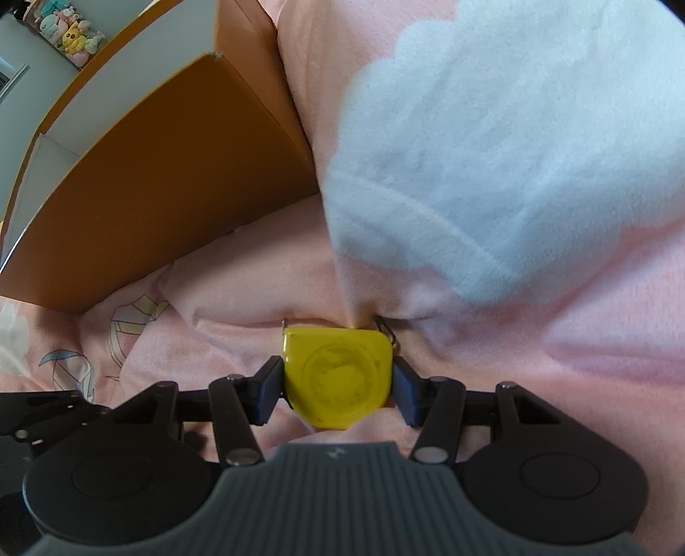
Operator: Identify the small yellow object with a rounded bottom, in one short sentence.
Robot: It looks like a small tape measure.
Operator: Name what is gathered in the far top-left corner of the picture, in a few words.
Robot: Small colourful plush toys
Operator: How far is pixel (113, 59) beyond pixel (449, 145) as seen from the camera?
Robot: Estimated 0.117m.
Operator: Which sits closer to the camera, pixel (153, 256) or the pink blanket located at (557, 364), in this frame?
Robot: The pink blanket located at (557, 364), I think.
Operator: Do you think pixel (161, 65) or pixel (479, 86) is closer to the camera?
Robot: That's pixel (479, 86).
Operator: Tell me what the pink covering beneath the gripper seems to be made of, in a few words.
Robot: Soft fabric
Operator: The tape measure located at (338, 377) or pixel (236, 268): which one is farther away from the camera?
Robot: That would be pixel (236, 268).
